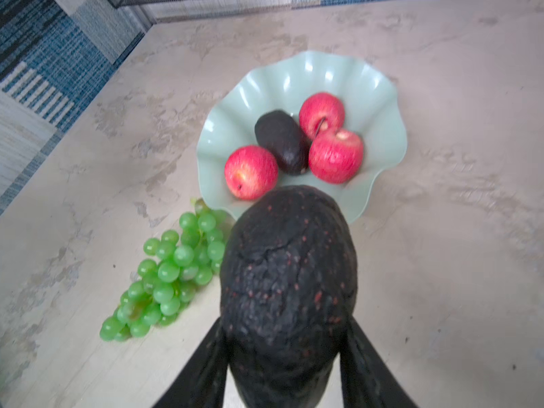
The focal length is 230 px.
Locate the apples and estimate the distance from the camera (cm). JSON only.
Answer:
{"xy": [335, 155], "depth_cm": 22.6}

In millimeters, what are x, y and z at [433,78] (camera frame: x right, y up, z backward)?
(214, 155, -289)

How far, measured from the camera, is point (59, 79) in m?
0.546

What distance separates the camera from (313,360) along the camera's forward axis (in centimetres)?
7.9

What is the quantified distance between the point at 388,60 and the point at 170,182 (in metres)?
0.366

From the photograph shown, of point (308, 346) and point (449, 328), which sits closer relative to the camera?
point (308, 346)

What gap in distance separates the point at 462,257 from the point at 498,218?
0.052m

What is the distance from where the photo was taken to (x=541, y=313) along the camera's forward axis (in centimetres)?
17.1

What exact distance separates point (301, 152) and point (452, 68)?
23.6 cm

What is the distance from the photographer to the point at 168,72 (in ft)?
1.633

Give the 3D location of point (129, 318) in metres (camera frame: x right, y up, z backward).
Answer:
(-0.136, -0.102, -0.229)

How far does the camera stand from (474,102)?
0.850ft

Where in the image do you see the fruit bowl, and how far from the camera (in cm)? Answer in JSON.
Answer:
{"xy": [278, 81], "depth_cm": 30.4}

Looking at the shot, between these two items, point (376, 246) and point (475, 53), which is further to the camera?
point (475, 53)

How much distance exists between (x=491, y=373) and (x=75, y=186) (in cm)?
59.5

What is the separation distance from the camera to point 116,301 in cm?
29.9

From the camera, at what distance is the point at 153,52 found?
55.8 centimetres

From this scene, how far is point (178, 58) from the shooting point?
0.510 meters

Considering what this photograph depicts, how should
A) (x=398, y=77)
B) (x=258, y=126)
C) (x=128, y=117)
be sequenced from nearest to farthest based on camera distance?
(x=258, y=126) < (x=398, y=77) < (x=128, y=117)
